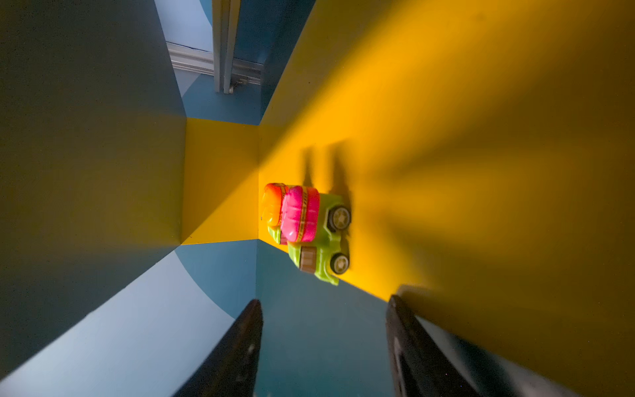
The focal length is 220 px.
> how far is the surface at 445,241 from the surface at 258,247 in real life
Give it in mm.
440 mm
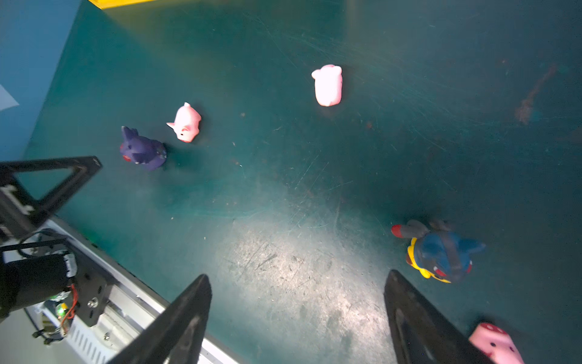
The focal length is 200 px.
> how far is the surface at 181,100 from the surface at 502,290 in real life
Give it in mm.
438 mm
